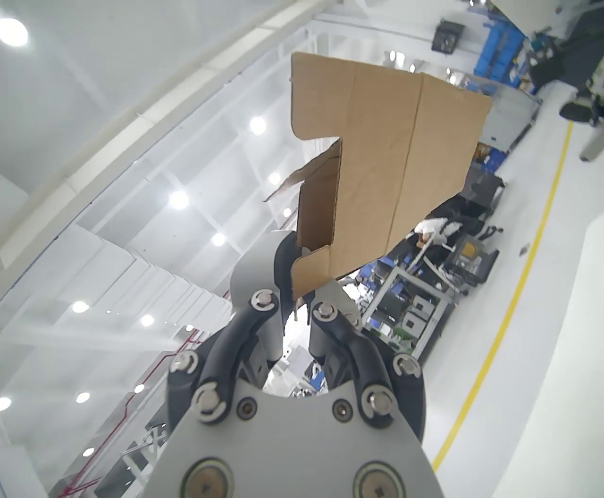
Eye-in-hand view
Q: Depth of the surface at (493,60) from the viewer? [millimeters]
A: 4757 mm
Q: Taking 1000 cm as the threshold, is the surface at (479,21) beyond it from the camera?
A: no
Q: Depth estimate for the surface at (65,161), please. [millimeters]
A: 4710 mm
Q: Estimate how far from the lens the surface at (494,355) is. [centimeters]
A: 158 cm
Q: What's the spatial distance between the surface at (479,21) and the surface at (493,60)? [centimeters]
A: 101 cm
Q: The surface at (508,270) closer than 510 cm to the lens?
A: yes
